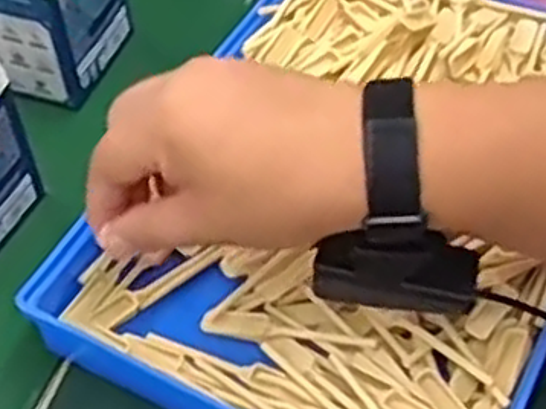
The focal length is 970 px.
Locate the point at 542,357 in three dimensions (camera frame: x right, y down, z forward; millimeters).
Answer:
(122, 69, 440)

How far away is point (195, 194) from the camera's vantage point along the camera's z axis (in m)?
0.400

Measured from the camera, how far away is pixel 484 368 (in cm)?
44.8

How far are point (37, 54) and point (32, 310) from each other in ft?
0.597

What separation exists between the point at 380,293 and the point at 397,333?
0.178 feet

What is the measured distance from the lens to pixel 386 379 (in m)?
0.449

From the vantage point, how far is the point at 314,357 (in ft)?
1.527

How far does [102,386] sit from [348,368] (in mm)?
122

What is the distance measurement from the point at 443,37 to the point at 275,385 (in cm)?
22.4

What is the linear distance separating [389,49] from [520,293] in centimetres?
16.3

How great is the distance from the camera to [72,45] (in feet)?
1.892

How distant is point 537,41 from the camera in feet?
1.845

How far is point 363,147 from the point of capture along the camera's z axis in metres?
0.383

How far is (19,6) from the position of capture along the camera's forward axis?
0.551 metres

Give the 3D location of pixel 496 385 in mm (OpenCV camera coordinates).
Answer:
(101, 82, 441)

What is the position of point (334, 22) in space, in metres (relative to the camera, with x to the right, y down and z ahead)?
(0.038, -0.111, 0.586)

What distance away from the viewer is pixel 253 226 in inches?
15.73
